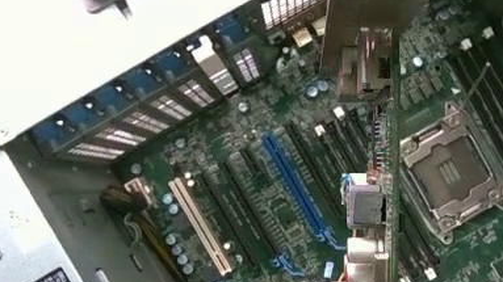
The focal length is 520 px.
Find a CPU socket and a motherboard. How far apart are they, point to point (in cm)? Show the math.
CPU socket: at (451, 175), depth ≈ 42.6 cm
Motherboard: at (240, 184), depth ≈ 41.8 cm
Offset in the image plane ≈ 17.2 cm
Depth offset = 42.6 - 41.8 = 0.8 cm
Distance = √(offset in the image plane² + depth offset²) = √(17.2² + 0.8²) = 17.2 cm
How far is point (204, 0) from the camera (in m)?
0.27
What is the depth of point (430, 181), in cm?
42.5
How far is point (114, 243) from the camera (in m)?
0.35
